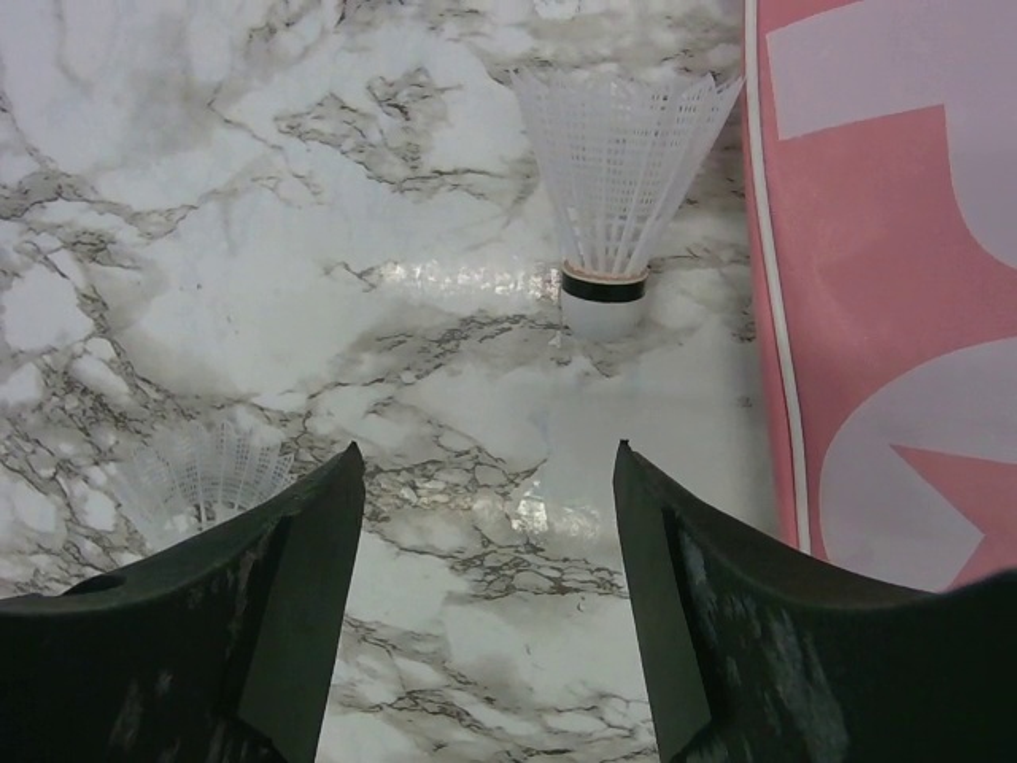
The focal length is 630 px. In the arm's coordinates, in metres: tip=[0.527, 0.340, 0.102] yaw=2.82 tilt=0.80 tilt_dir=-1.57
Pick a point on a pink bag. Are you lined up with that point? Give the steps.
Pink bag: pixel (881, 110)
Where the gripper would land, going straight down: (565, 414)
Gap right in the image ~ 0.089 m
Gap up in the image ~ 0.085 m
Image right, in the arm's axes = (cos(yaw), sin(yaw)) = (cos(2.82), sin(2.82)) = (-0.949, 0.316)
Image up, in the arm's axes = (-sin(yaw), cos(yaw)) = (-0.316, -0.949)
Move = gap right * image right + gap up * image up = 0.089 * (-0.949, 0.316) + 0.085 * (-0.316, -0.949) = (-0.111, -0.053) m
Target = tip + move = (0.527, 0.340) + (-0.111, -0.053) = (0.416, 0.287) m
Length of the move = sqrt((-0.111)**2 + (-0.053)**2) = 0.123 m
Lined up (within 0.02 m)? 0.123 >= 0.02, so no
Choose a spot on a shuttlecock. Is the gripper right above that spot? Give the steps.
Shuttlecock: pixel (199, 476)
Where the gripper would land, going straight down: (565, 414)
Gap right in the image ~ -0.167 m
Gap up in the image ~ -0.033 m
Image right, in the arm's axes = (cos(yaw), sin(yaw)) = (cos(2.82), sin(2.82)) = (-0.949, 0.316)
Image up, in the arm's axes = (-sin(yaw), cos(yaw)) = (-0.316, -0.949)
Move = gap right * image right + gap up * image up = -0.167 * (-0.949, 0.316) + (-0.033) * (-0.316, -0.949) = (0.169, -0.021) m
Target = tip + move = (0.527, 0.340) + (0.169, -0.021) = (0.696, 0.319) m
Length of the move = sqrt(0.169**2 + (-0.021)**2) = 0.170 m
Lined up (within 0.02 m)? 0.170 >= 0.02, so no
